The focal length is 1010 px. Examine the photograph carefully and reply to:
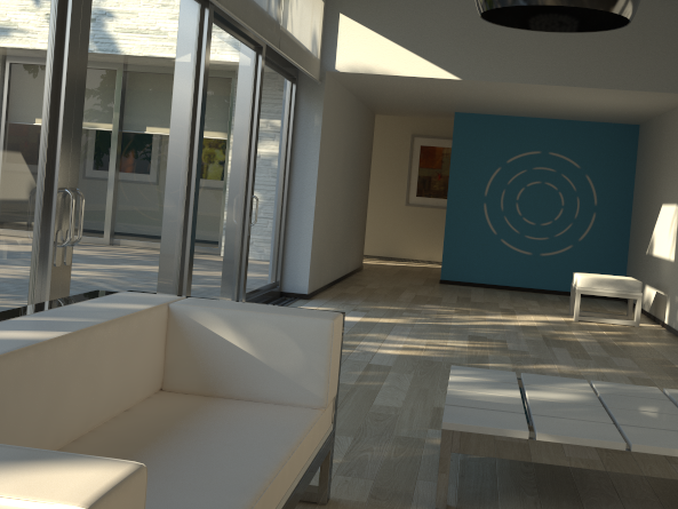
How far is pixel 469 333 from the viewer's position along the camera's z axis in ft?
27.2

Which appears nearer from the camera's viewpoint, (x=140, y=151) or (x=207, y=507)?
(x=207, y=507)

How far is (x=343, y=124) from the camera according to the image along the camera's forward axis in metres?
11.1

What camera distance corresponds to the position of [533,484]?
3918mm

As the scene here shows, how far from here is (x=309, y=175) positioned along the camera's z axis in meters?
9.69

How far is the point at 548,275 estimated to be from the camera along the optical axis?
12.8 m

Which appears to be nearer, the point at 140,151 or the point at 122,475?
the point at 122,475

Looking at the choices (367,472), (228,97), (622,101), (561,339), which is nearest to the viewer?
(367,472)

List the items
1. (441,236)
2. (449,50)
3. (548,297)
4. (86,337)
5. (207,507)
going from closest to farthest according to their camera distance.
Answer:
(207,507)
(86,337)
(449,50)
(548,297)
(441,236)

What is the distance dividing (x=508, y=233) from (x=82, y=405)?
10.7 metres

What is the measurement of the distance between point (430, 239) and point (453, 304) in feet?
21.0

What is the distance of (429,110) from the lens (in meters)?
12.9

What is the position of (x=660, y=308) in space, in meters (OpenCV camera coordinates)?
(3.23, 0.54, 10.28)

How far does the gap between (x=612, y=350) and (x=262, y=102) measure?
11.3ft

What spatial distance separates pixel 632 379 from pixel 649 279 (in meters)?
4.60

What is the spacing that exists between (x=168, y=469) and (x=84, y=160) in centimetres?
220

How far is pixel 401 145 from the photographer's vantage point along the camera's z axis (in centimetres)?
1681

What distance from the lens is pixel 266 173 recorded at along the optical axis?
8847 millimetres

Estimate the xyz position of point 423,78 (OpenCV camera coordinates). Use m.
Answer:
(0.80, -1.67, 9.59)

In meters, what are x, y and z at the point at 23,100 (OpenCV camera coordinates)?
(-1.15, -0.56, 3.65)

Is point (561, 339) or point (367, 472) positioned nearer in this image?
point (367, 472)

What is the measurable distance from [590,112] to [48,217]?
28.7 ft

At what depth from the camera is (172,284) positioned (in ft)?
18.8
